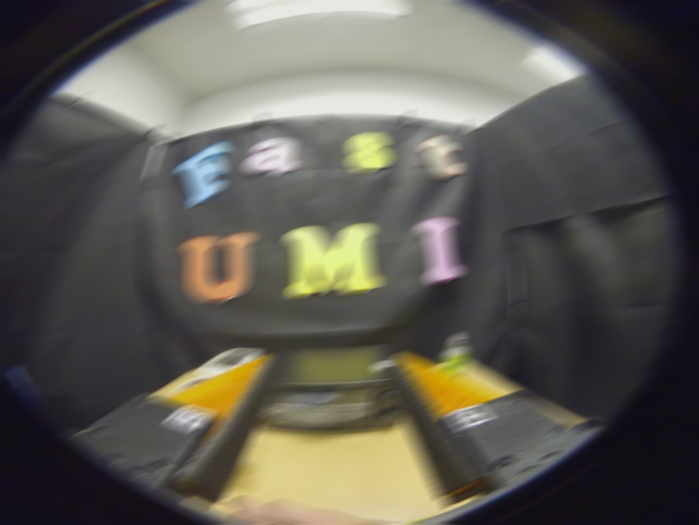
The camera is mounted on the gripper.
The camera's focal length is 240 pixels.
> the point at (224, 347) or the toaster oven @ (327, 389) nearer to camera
toaster oven @ (327, 389)
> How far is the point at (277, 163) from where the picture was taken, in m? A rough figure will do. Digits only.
0.92
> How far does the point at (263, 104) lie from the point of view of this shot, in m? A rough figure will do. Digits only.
1.00
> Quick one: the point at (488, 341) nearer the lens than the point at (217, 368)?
Nope.
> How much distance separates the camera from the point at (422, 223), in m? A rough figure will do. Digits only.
0.94
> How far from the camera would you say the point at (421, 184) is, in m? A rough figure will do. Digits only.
0.96
